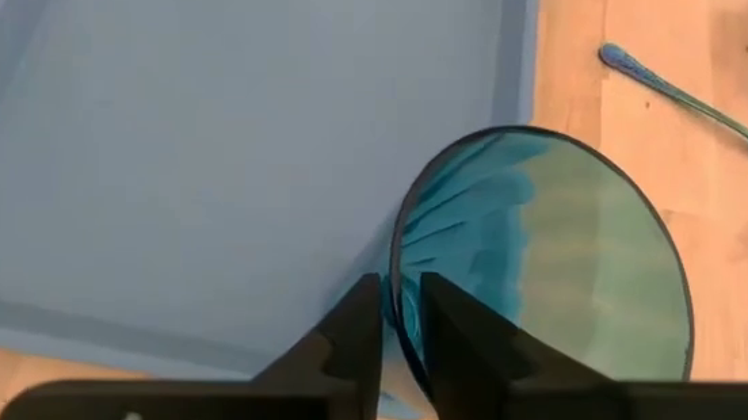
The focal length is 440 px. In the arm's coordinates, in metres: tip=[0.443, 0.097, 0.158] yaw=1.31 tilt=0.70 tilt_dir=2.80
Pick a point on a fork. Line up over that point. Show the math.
Fork: pixel (686, 98)
Where the gripper would land: (355, 334)
Gap right in the image ~ 0.246 m
Gap up in the image ~ 0.171 m
Image right, in the arm's axes = (cos(yaw), sin(yaw)) = (cos(1.31), sin(1.31)) = (0.258, 0.966)
Image up, in the arm's axes = (-sin(yaw), cos(yaw)) = (-0.966, 0.258)
Move = gap right * image right + gap up * image up = 0.246 * (0.258, 0.966) + 0.171 * (-0.966, 0.258) = (-0.102, 0.282) m
Goal = tip + move = (0.443, 0.097) + (-0.102, 0.282) = (0.341, 0.379) m
Distance to move = sqrt((-0.102)**2 + 0.282**2) = 0.300 m
Already lined up (within 0.02 m)? 0.300 >= 0.02, so no
